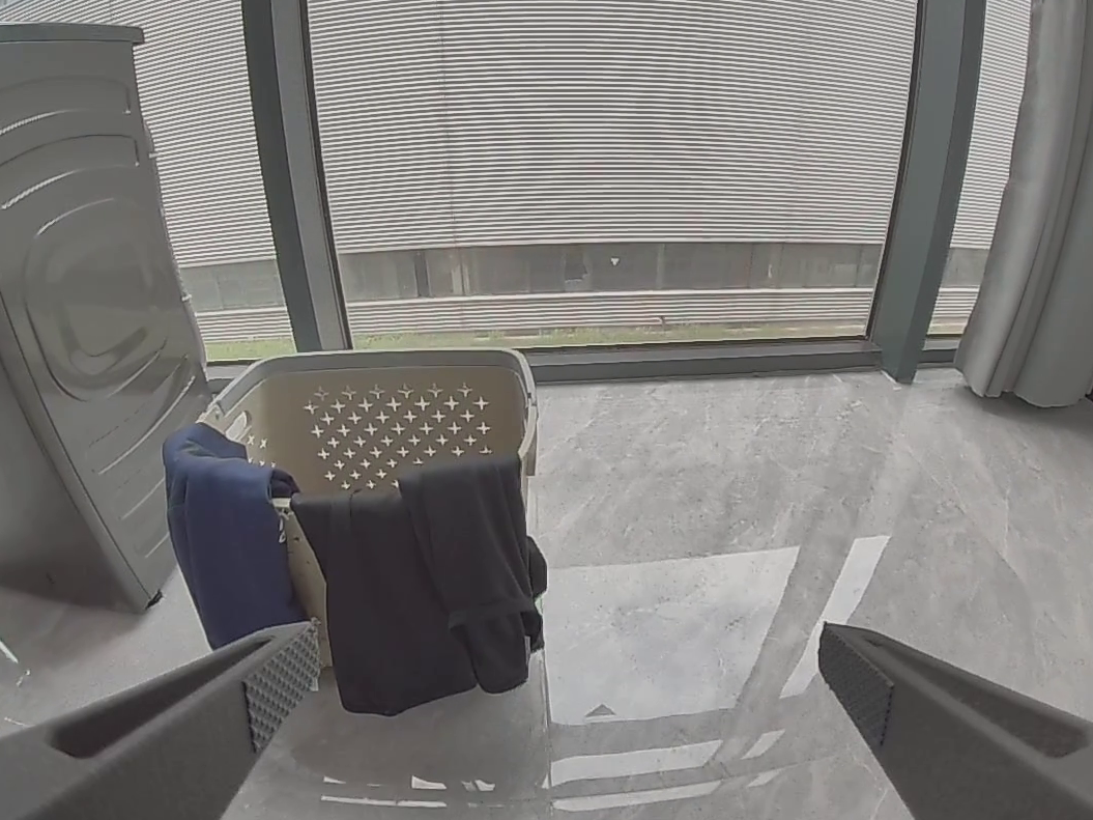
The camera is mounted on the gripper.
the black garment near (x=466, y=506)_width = 10.5 centimetres
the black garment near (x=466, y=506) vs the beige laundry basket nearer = the black garment
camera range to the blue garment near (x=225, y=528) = 45.1 centimetres
